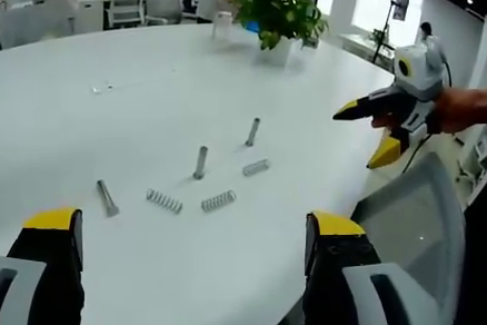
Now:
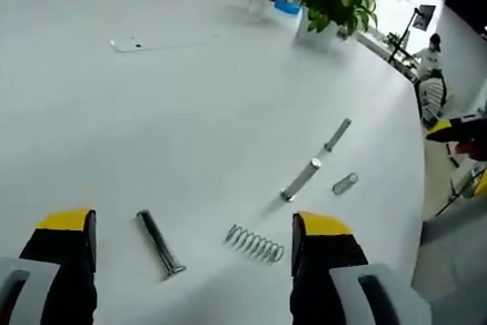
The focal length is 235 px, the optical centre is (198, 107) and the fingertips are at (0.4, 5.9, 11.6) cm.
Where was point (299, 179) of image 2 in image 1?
[201, 161]
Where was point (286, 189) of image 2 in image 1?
[196, 171]
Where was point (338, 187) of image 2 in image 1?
[248, 170]
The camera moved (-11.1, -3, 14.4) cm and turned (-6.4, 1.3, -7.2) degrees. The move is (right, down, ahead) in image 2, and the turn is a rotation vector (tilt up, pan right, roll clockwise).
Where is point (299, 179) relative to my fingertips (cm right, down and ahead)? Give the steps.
Same point in image 1: (201, 161)
Lens distortion: too large to triangulate
Depth: about 20.8 cm
Right of the camera: about 9.9 cm
Down from the camera: about 7.1 cm
Offset = (right, down, depth) - fingertips = (9.9, 7.1, 20.8) - (0.4, 5.9, 11.6) = (9.5, 1.2, 9.2) cm
If I closed now, would that point be between the fingertips? no
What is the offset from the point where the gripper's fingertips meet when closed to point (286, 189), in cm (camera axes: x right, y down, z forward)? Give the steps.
Same point in image 1: (196, 171)
Lens distortion: too large to triangulate
Depth: about 22.5 cm
Right of the camera: about 9.2 cm
Down from the camera: about 8.7 cm
Offset = (right, down, depth) - fingertips = (9.2, 8.7, 22.5) - (0.4, 5.9, 11.6) = (8.8, 2.8, 10.9) cm
If I closed now, would that point be between the fingertips? no
